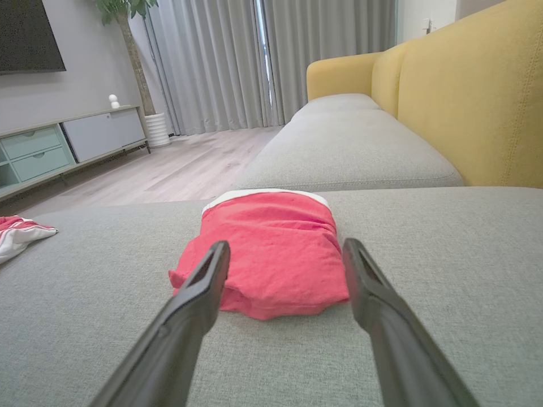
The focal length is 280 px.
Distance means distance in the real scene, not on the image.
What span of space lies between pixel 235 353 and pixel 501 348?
19.0cm

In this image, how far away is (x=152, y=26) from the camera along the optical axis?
362.2 centimetres

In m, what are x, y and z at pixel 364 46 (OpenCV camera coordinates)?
(1.059, -1.790, 3.244)

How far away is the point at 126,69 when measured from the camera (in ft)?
10.81

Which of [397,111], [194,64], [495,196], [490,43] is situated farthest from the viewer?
[194,64]

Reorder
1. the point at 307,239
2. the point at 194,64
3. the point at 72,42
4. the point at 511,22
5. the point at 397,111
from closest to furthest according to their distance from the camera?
the point at 307,239 → the point at 511,22 → the point at 397,111 → the point at 72,42 → the point at 194,64

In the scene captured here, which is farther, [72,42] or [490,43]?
[72,42]

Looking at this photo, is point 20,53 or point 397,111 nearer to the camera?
point 397,111

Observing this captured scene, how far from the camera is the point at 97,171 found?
8.681 feet

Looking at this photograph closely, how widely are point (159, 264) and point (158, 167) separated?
2.34 m

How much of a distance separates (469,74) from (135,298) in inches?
31.57

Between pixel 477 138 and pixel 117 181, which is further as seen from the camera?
pixel 117 181

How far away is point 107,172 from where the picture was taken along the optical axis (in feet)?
8.37

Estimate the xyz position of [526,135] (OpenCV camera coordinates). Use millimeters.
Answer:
(464, -125, 485)

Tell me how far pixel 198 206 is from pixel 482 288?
414mm

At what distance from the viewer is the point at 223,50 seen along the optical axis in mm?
3580

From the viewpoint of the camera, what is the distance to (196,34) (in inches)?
140.45

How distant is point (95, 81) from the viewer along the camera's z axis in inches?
112.63

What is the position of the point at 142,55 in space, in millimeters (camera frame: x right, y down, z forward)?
(-1544, -1765, 3486)

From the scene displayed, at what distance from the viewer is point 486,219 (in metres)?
0.32

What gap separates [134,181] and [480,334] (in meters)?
2.35

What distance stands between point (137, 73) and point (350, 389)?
371.9cm

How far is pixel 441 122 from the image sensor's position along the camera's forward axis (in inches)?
31.91
